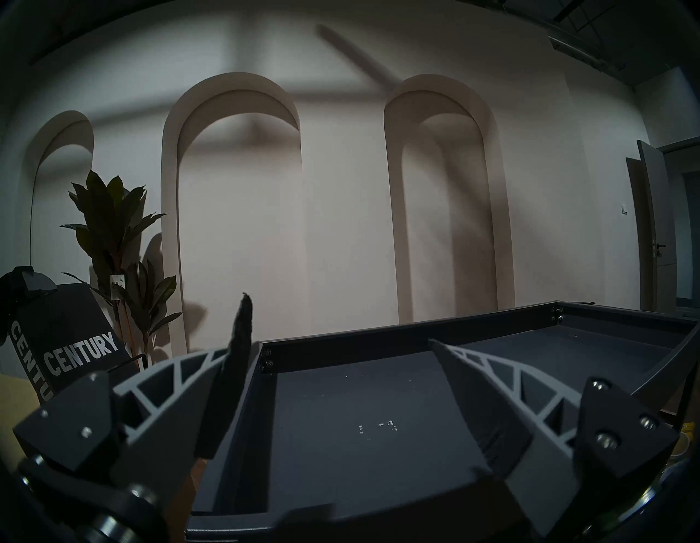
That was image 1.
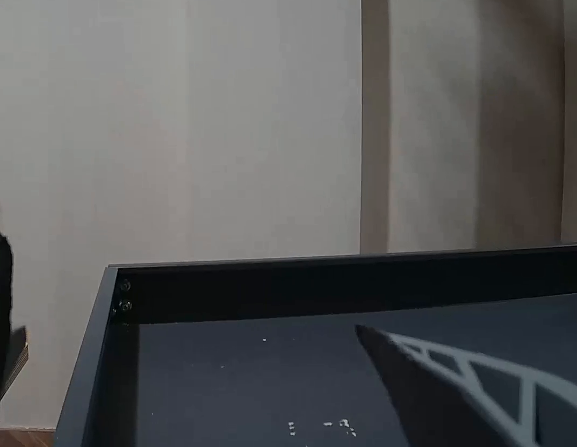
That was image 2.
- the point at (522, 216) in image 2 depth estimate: 1.88 m
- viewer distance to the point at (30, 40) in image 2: 1.51 m
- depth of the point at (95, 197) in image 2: 1.62 m
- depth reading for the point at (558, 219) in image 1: 1.67 m
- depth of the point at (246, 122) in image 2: 1.49 m
